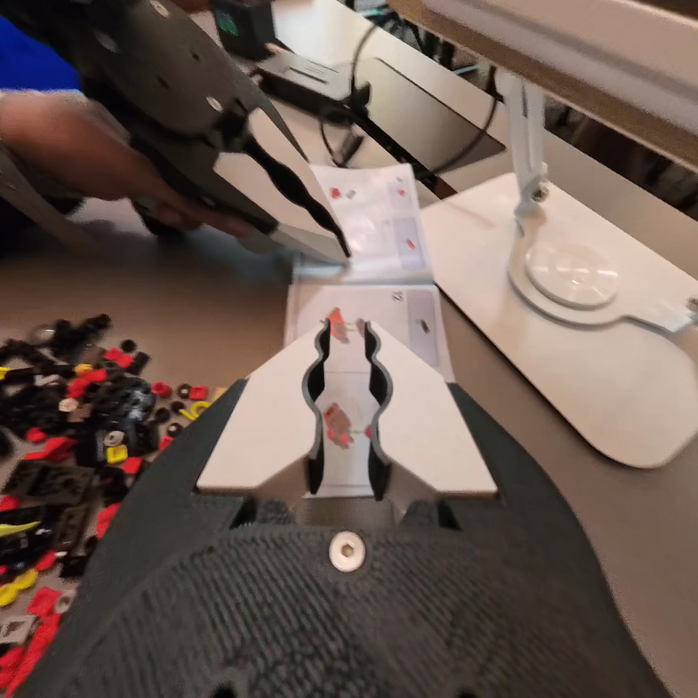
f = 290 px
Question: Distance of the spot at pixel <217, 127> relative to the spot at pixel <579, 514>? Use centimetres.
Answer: ~28.2 cm

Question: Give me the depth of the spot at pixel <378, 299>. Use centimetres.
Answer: ~20.7 cm

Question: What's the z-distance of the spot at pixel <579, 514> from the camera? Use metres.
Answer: ~0.147 m

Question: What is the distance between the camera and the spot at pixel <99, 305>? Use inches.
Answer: ~8.0 in

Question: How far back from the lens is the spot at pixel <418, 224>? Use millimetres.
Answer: ~243 mm

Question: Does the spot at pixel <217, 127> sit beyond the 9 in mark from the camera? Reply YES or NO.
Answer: NO

